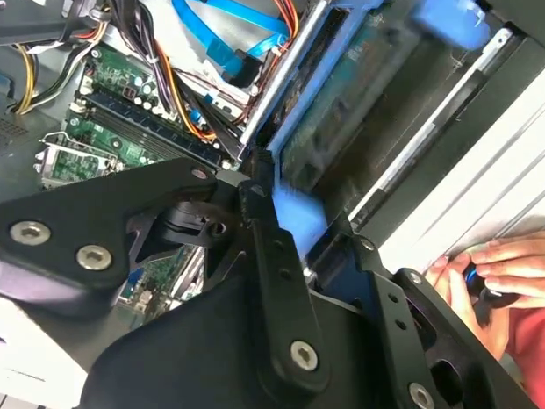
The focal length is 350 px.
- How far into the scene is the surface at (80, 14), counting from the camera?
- around 0.254 metres
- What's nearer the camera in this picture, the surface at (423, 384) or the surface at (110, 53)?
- the surface at (423, 384)
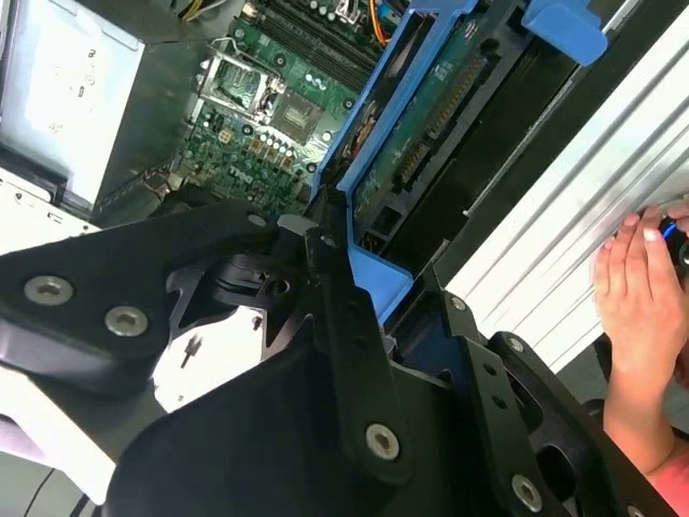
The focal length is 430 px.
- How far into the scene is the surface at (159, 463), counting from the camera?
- around 0.054 metres
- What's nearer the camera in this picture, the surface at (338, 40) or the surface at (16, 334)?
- the surface at (16, 334)
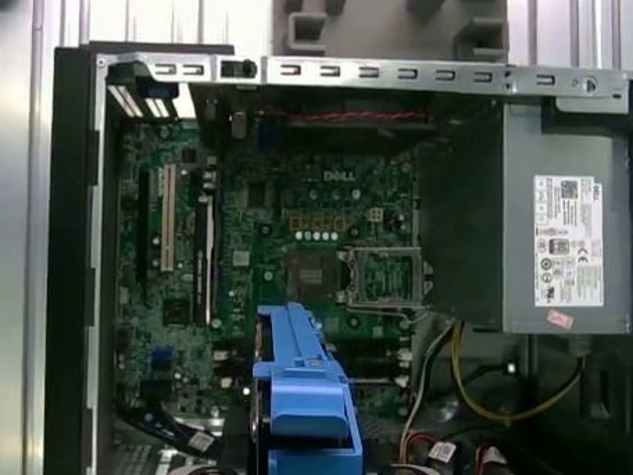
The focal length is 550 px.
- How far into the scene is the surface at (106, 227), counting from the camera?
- around 0.314 metres
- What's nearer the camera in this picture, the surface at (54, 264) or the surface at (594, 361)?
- the surface at (54, 264)
